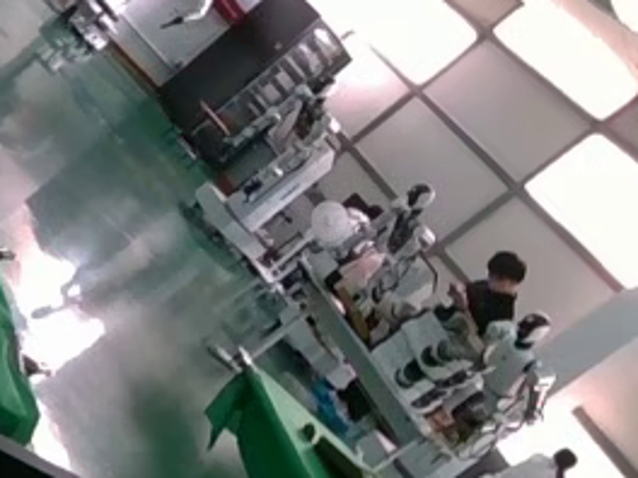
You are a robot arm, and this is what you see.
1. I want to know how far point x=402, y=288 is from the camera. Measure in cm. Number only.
605
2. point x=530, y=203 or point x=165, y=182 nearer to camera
point x=165, y=182
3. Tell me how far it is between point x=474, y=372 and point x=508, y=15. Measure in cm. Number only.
571
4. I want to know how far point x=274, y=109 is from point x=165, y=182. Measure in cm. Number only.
130
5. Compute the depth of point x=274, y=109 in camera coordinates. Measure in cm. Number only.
811
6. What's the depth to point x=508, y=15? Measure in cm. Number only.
934
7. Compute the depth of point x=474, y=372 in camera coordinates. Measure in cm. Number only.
441
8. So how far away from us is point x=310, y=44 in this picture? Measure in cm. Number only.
836
